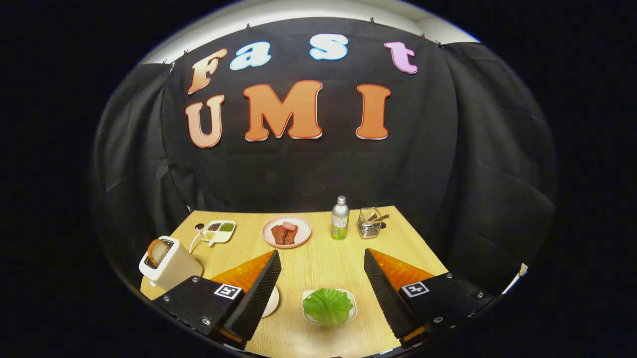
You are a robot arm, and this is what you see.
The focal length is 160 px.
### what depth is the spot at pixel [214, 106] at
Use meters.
That's 0.634 m.

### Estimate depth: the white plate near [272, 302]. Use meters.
Its depth is about 0.314 m.

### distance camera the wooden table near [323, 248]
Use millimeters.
Roughly 557 mm from the viewpoint.

